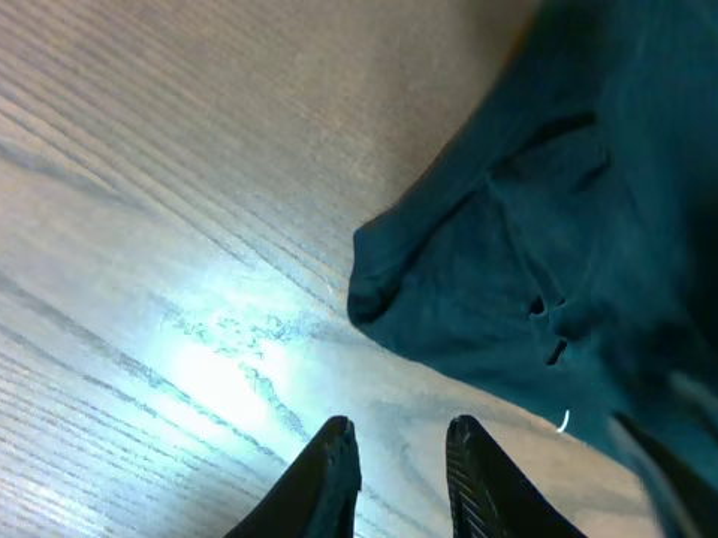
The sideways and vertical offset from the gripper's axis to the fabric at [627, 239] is 11.7 cm to the right and 2.5 cm down.
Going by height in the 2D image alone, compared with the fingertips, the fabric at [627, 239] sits higher.
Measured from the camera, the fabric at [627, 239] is 25.2 cm away.
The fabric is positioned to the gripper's right.
